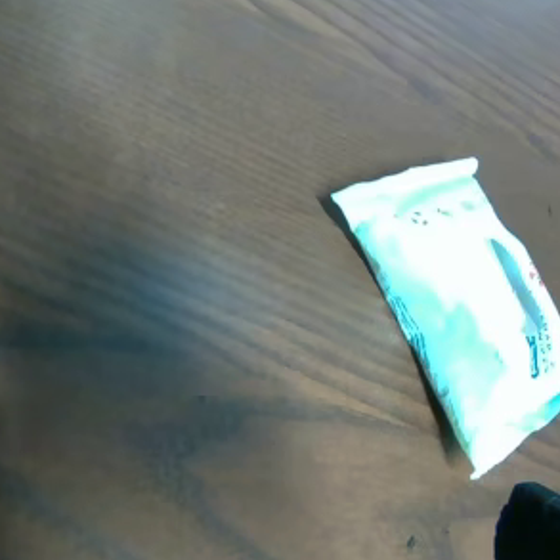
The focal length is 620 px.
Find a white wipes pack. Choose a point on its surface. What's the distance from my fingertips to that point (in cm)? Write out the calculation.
Where the fingertips would meet: at (191, 517), depth ≈ 9.5 cm
White wipes pack: at (463, 287), depth ≈ 24.5 cm
Ahead = object depth - fingertip depth = 24.5 - 9.5 = 15.0 cm
Right of the fingertips ≈ 10.6 cm
Down from the fingertips ≈ -3.8 cm
Distance = √(ahead² + right² + down²) = √(15.0² + 10.6² + (-3.8)²) = 18.8 cm
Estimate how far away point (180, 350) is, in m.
0.217
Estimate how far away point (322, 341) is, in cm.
24.2
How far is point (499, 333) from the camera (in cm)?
23.9
